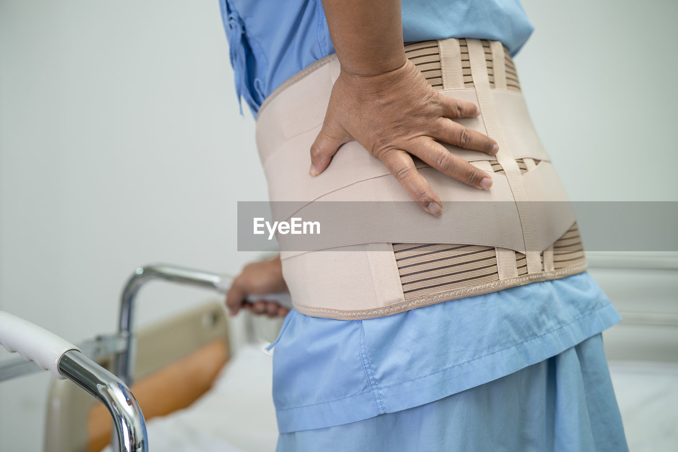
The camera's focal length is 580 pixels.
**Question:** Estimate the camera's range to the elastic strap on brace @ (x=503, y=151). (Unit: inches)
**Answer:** around 21.7 inches

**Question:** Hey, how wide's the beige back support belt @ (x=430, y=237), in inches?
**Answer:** around 9.7 inches

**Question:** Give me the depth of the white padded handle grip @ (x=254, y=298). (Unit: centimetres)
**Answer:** around 87.2 centimetres

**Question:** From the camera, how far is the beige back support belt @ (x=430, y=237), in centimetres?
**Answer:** around 50.5 centimetres

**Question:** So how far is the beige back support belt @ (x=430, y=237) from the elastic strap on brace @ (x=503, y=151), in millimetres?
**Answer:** around 119 millimetres

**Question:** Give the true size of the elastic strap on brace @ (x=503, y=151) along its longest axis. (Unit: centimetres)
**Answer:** around 22.6 centimetres

